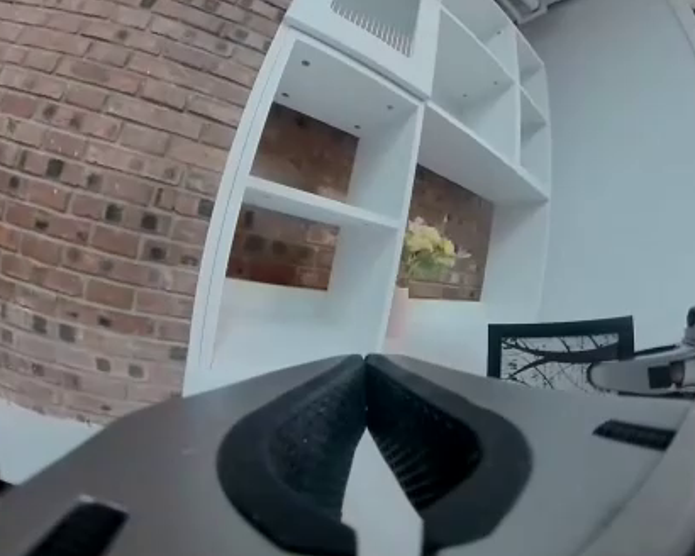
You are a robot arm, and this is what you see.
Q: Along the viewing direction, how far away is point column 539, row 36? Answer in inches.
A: 34.7
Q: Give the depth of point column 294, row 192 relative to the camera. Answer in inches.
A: 12.8
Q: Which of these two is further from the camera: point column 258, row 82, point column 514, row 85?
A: point column 514, row 85
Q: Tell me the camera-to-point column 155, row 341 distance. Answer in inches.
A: 21.3
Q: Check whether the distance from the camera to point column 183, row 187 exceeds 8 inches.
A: yes
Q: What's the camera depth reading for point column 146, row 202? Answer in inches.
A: 18.6
